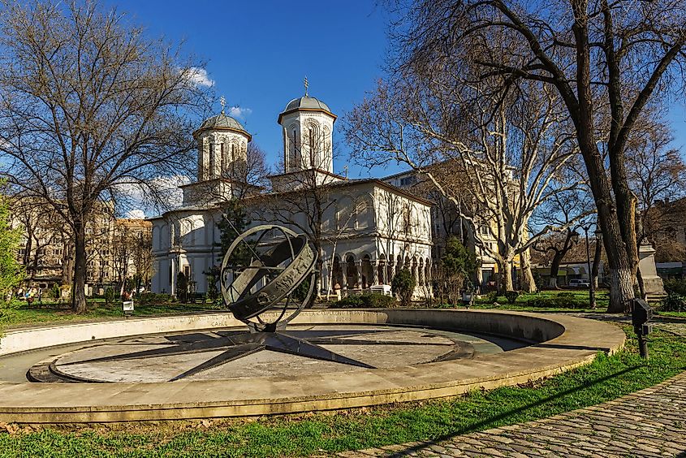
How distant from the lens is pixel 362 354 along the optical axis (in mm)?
10711

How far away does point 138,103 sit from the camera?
880 inches

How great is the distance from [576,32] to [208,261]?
148ft

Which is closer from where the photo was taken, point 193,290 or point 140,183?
point 140,183

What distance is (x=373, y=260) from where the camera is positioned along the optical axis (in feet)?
136

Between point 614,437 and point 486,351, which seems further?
point 486,351

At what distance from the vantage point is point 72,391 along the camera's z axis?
575 centimetres

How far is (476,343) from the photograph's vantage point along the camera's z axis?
12.7 meters

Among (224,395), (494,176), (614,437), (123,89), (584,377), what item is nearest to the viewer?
(614,437)

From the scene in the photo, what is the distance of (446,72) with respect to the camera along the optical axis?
17.0 metres

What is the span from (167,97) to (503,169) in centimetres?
1943

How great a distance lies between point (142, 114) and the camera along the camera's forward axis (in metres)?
22.7

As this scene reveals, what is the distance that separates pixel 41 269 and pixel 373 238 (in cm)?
5514

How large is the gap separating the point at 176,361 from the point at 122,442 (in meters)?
6.05

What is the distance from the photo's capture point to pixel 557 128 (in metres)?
29.8

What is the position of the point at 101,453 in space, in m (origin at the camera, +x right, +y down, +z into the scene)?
(-2.14, 1.99, 4.43)

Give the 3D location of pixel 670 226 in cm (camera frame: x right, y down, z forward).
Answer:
(2938, -25, 4466)

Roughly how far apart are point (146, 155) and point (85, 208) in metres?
3.57

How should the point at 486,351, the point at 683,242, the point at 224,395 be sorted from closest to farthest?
1. the point at 224,395
2. the point at 486,351
3. the point at 683,242

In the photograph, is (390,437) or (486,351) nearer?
(390,437)

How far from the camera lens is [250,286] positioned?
12938 millimetres

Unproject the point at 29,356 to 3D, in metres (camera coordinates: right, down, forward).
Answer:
(-7.83, 3.20, 12.46)

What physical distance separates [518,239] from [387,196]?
1432cm
